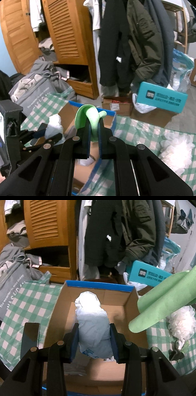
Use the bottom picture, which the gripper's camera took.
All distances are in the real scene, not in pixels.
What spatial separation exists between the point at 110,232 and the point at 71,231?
0.956 feet

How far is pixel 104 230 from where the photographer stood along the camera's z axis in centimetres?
42.7

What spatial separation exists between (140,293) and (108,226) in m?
0.51

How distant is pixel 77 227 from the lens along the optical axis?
479 mm

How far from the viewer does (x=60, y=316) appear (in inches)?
10.02

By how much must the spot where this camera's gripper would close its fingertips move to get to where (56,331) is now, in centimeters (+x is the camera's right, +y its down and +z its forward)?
(-10.6, 5.2, 9.2)

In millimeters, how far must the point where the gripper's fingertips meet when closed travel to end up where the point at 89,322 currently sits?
29

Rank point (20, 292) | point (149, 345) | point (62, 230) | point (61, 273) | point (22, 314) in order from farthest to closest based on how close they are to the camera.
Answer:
point (61, 273) → point (62, 230) → point (20, 292) → point (22, 314) → point (149, 345)

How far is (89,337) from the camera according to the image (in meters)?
0.10

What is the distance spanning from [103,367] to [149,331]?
219 mm

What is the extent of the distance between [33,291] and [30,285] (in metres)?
0.05

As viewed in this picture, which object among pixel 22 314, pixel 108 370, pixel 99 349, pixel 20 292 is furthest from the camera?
pixel 20 292

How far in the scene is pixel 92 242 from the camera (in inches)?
18.46

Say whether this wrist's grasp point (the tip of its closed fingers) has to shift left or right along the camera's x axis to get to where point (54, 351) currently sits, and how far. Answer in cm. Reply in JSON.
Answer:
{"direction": "left", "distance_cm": 2.9}

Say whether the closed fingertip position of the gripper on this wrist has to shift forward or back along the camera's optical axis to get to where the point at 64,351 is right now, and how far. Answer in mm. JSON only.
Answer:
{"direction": "back", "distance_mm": 63}

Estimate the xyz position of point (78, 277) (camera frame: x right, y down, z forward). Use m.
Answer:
(-0.182, -0.189, 0.829)

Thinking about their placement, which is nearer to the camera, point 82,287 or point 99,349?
point 99,349

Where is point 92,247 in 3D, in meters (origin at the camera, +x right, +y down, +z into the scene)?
(-0.028, -0.298, 0.489)

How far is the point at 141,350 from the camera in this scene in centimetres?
6.8

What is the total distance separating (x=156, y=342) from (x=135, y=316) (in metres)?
0.17

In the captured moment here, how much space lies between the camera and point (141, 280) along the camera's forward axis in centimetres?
53.5

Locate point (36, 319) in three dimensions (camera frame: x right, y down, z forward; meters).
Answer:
(-0.241, 0.085, 0.301)

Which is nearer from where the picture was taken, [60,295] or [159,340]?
[60,295]

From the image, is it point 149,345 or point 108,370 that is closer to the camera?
point 108,370

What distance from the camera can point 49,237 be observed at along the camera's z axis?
1.682ft

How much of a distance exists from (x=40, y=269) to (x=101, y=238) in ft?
2.16

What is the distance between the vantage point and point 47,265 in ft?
2.57
